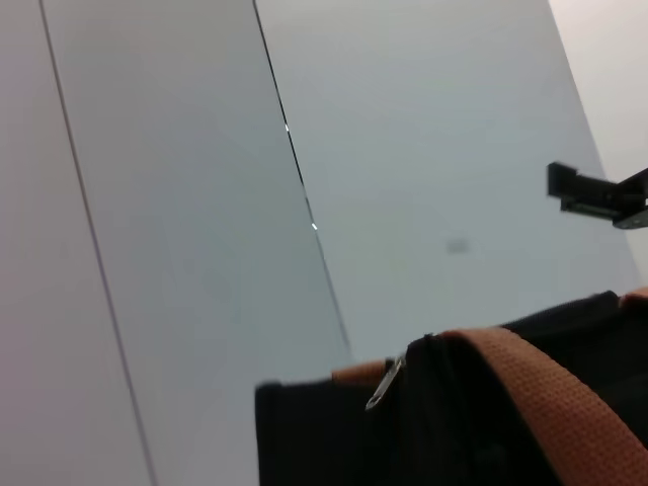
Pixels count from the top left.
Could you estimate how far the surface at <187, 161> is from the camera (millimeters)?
689 millimeters.
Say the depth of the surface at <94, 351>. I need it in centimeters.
54.2 centimeters.
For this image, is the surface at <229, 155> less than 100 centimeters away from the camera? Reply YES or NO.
YES.
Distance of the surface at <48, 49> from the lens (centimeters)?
58.8 centimeters.
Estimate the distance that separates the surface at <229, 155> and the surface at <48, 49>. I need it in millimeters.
226 millimeters.
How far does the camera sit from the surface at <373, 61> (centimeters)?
82.2 centimeters.
